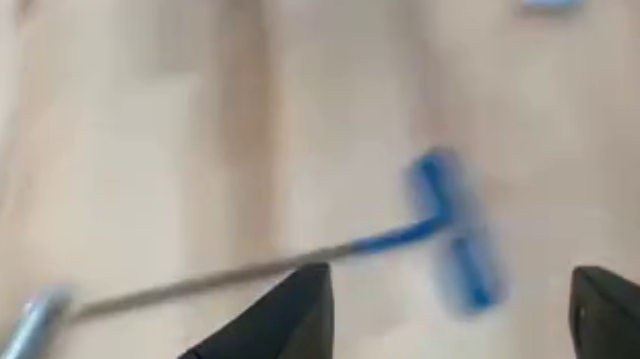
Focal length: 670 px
Is it point (178, 3) or point (44, 252) that's farther from the camera?
(A) point (178, 3)
(B) point (44, 252)
(A) point (178, 3)
Is it point (473, 98) or point (292, 277) that's farther from the camera?
(A) point (473, 98)
(B) point (292, 277)
(A) point (473, 98)
Camera-to-point (471, 87) range?
(A) 0.480 metres
(B) 0.951 metres
(C) 0.676 metres
(D) 0.341 metres
(D) 0.341 metres
Can you tell how far point (219, 79) is from the camera?
(A) 0.359 metres
(B) 3.625 metres
(C) 1.677 metres
(D) 0.776 metres
(A) 0.359 metres
Find the depth of point (203, 64).
(A) 0.586 metres
(B) 0.366 metres
(B) 0.366 metres
dist point (44, 252) to point (178, 3)?
(A) 0.112 metres
(B) 0.052 metres
(C) 0.077 metres
(D) 0.164 metres
(D) 0.164 metres
